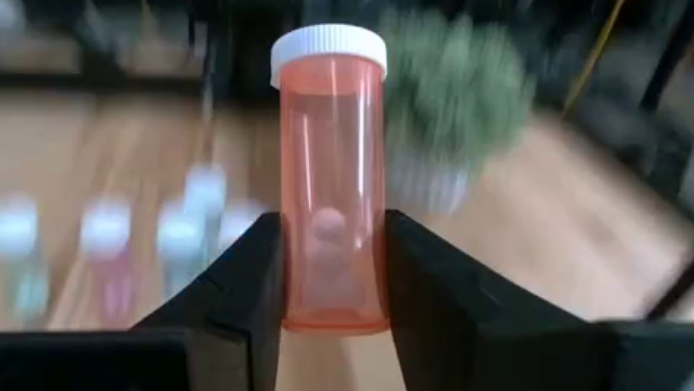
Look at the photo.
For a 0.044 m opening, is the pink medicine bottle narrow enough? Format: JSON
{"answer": true}
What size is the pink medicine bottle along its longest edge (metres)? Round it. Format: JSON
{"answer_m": 0.06}
